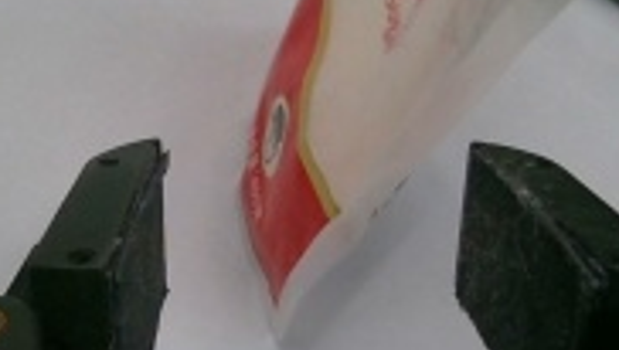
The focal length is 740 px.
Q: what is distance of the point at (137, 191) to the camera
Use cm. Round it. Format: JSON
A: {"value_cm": 9}
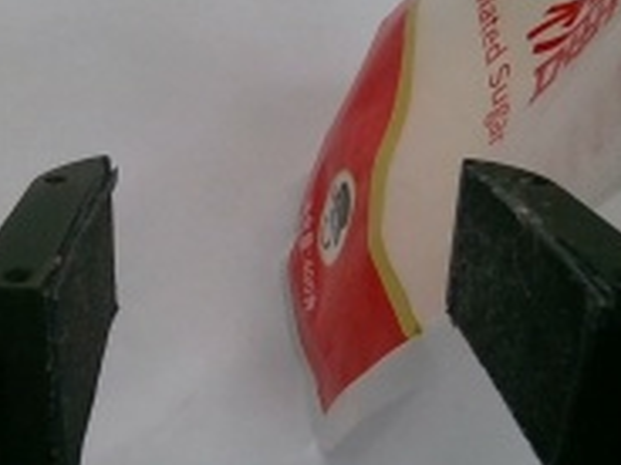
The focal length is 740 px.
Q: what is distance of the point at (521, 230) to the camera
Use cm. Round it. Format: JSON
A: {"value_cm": 9}
